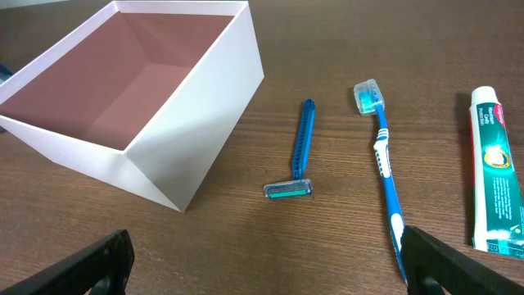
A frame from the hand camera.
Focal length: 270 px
TCP to the toothbrush at pixel 368,95, side/vertical/depth components, in metres? 0.106 metres right, 0.009 metres up, 0.186 metres forward
How far is it, along the gripper's heading, from the fingertips to the blue razor at pixel 297,188, in metres? approx. 0.111 metres
Relative to the gripper, how far over to the left or right is the toothpaste tube at pixel 499,209, in metres? 0.158 metres right
Is the blue razor at pixel 297,188 leftward or rightward of the gripper? right
Please estimate how far the toothpaste tube at pixel 499,209 lies ahead of the gripper tips along its pointing axis. In metres, please. approx. 0.070 metres
